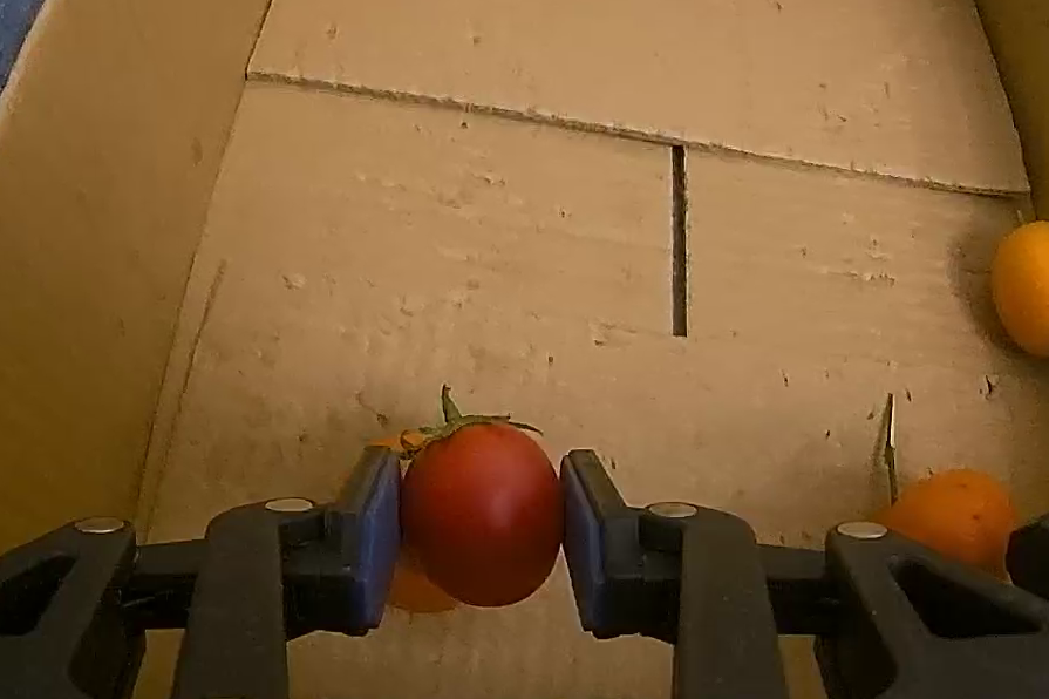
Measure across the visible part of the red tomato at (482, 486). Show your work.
True size ≈ 3.0 cm
Opposite edges: (482, 421), (482, 605)
Apparent size = 605 - 421 = 184 px
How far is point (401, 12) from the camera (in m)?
0.27
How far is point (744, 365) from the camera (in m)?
0.23
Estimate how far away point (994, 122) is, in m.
0.28
